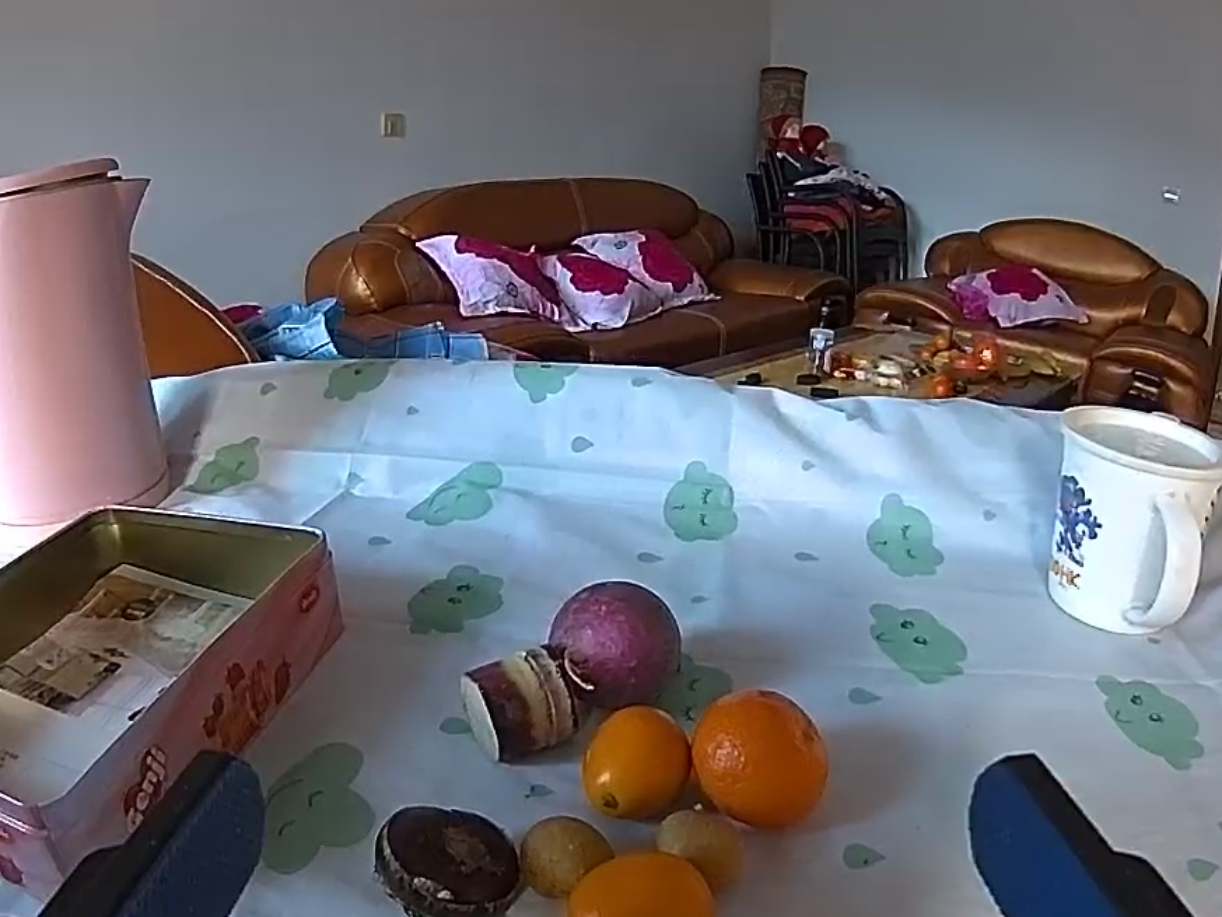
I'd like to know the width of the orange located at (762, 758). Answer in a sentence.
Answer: The width across the orange located at (762, 758) works out to 4.3 centimeters.
